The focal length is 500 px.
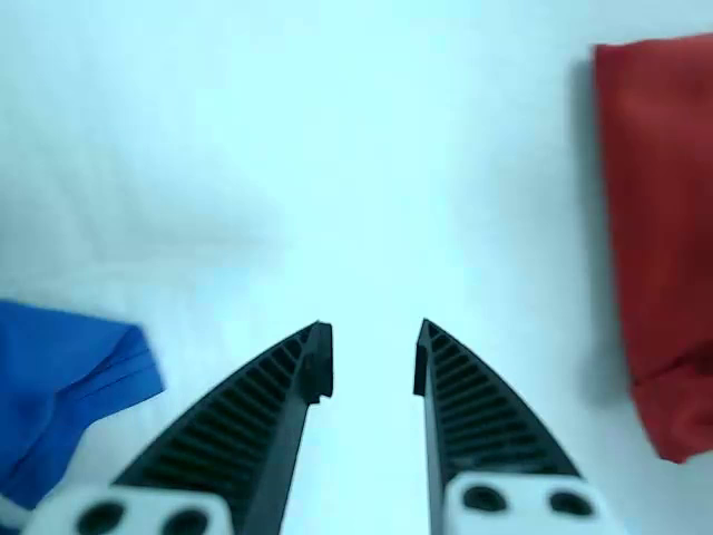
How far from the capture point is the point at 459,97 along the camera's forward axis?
18.5 centimetres

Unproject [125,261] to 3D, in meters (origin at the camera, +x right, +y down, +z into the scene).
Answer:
(-0.091, -0.002, 0.198)

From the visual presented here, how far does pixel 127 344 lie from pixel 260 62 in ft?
0.388

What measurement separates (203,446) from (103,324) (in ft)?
0.404

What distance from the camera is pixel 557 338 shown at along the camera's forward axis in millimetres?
196

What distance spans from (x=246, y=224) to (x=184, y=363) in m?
0.062

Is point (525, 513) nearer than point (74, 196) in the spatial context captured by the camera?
Yes

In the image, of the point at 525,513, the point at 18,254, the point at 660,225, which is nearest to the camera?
the point at 525,513

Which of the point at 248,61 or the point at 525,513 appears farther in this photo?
the point at 248,61

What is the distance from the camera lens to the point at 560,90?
18.4 cm

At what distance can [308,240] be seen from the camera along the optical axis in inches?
7.67

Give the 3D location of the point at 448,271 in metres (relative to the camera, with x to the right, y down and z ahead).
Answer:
(0.036, 0.002, 0.194)

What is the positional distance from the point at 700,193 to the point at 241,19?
171mm

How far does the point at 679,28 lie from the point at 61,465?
0.278 metres

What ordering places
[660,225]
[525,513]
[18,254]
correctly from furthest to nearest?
1. [18,254]
2. [660,225]
3. [525,513]

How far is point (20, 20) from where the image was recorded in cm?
18.7

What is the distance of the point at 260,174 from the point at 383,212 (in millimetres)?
49

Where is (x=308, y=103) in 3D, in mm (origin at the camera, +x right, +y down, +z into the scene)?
(-18, -61, 188)

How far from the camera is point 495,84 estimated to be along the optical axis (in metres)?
0.184

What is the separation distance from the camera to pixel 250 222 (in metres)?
0.195

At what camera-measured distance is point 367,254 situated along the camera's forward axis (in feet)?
0.639

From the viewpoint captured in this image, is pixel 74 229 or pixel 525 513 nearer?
pixel 525 513

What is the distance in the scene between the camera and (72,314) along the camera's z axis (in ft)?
0.622
